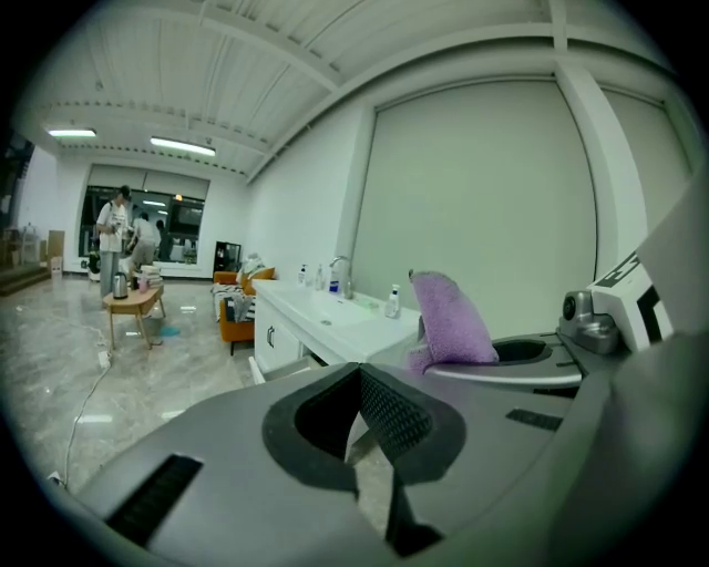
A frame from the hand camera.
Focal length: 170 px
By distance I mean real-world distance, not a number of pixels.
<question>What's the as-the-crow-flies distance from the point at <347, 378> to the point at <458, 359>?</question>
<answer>7.5 cm</answer>
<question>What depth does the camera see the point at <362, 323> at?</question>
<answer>66.1 cm</answer>
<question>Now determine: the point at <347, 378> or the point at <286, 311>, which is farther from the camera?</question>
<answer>The point at <286, 311></answer>
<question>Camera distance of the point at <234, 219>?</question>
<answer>352.8 cm</answer>
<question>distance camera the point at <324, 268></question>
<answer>131.9 cm</answer>
